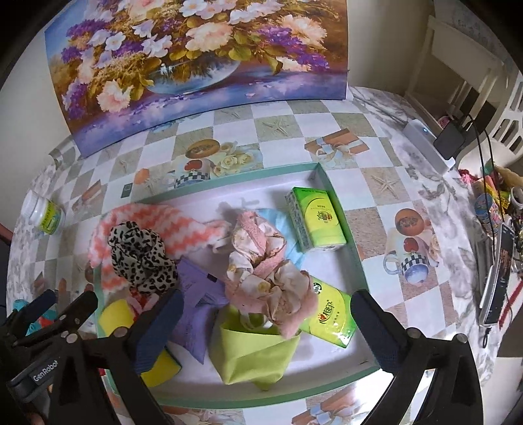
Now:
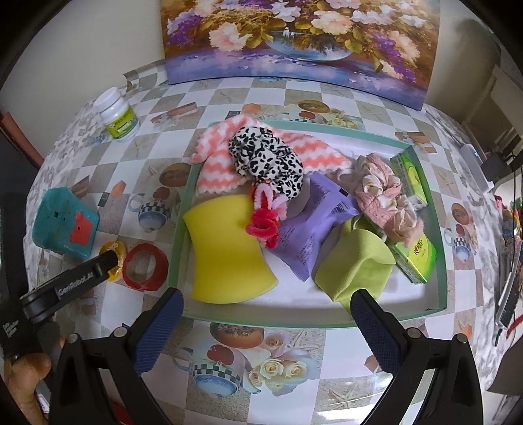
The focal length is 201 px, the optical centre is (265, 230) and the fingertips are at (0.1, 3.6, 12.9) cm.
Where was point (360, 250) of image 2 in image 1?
[225, 352]
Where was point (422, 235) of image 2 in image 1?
[332, 297]
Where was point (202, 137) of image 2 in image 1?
[90, 244]
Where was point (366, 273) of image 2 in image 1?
[261, 352]
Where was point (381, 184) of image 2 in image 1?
[252, 259]
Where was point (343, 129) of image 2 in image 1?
[226, 177]
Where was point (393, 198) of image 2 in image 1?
[266, 276]
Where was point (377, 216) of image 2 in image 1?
[245, 307]
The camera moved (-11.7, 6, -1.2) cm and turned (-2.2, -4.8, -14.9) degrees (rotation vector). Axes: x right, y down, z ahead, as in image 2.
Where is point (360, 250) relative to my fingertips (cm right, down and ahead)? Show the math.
Same point in image 1: (225, 352)
Lens distortion: too large to triangulate
Estimated depth ≈ 14.7 cm
Right of the camera ≈ 7.6 cm
Down from the camera ≈ 1.6 cm
From the fingertips = (right, down, depth) − fingertips = (7.6, 1.6, 14.7) − (0.1, 3.6, 12.9) = (7.5, -2.0, 1.8) cm
Between the fingers? no
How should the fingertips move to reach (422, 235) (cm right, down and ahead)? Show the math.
Same point in image 1: (332, 297)
Lens distortion: too large to triangulate
Estimated depth ≈ 17.3 cm
Right of the camera ≈ 17.5 cm
Down from the camera ≈ 0.6 cm
From the fingertips = (right, down, depth) − fingertips = (17.5, 0.6, 17.3) − (0.1, 3.6, 12.9) = (17.4, -3.0, 4.4) cm
Between the fingers? no
